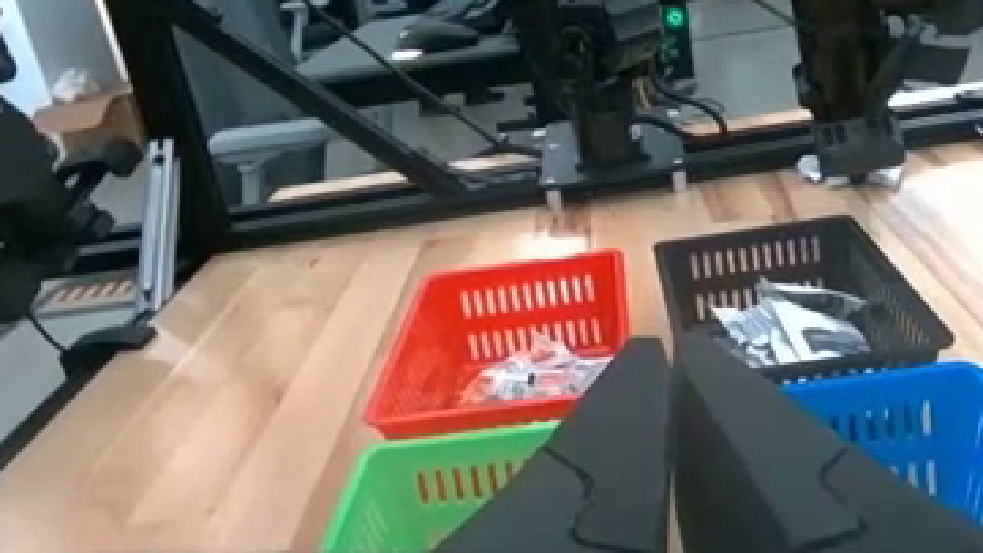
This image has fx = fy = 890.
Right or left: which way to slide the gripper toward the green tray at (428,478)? left
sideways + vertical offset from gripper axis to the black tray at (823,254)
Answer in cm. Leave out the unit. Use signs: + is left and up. -11.6, -13.3
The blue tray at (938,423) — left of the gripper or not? No
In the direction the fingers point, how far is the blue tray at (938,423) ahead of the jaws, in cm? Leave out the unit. 18.8
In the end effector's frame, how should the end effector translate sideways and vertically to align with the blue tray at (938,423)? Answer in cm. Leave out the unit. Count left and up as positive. -12.0, -13.3
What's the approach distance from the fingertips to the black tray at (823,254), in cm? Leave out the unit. 35.0
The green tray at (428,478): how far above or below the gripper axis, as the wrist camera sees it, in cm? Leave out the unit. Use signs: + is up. -15.7
